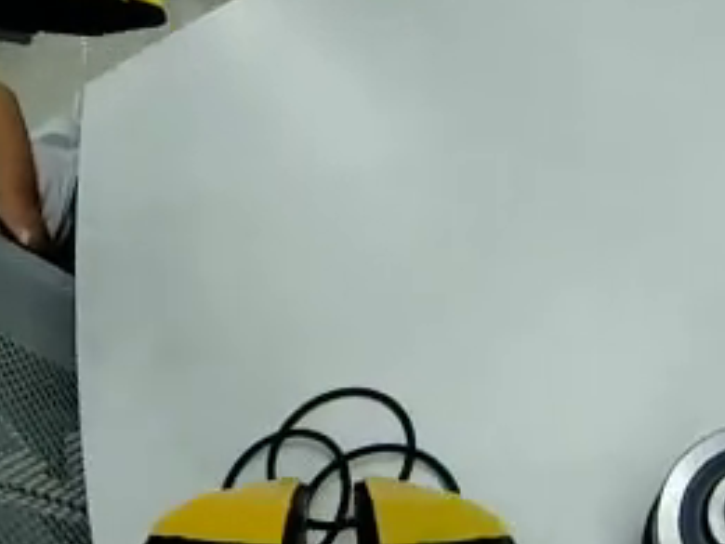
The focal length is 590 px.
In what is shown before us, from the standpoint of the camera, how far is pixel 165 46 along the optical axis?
0.471 metres

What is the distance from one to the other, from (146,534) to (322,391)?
0.071m

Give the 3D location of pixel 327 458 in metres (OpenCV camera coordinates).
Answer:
(-0.009, 0.053, 0.161)

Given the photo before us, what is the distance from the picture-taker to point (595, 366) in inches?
5.99

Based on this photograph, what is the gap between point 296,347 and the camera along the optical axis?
194 millimetres

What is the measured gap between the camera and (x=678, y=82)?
215 mm

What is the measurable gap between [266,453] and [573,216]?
0.124m

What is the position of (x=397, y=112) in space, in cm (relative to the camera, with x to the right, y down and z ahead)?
(1.7, -7.3, 26.8)

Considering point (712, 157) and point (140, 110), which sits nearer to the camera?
point (712, 157)

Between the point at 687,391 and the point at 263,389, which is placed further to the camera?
the point at 263,389

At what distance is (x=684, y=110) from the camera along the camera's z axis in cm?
20.3

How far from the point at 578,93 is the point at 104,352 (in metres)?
0.225

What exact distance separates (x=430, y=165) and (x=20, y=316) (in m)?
0.199

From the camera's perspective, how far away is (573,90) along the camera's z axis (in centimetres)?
23.6

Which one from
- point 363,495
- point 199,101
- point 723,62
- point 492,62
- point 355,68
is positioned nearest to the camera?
point 363,495

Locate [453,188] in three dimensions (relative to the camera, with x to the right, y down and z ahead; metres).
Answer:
(0.034, -0.031, 0.220)

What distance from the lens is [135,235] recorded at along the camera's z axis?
10.80 inches

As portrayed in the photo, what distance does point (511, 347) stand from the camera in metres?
0.166

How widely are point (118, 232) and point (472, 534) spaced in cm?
24.7

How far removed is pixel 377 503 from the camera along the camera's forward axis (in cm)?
10.3

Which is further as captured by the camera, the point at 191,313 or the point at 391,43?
the point at 391,43

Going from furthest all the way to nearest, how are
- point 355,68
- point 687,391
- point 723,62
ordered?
point 355,68 > point 723,62 > point 687,391

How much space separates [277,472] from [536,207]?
12.1 cm
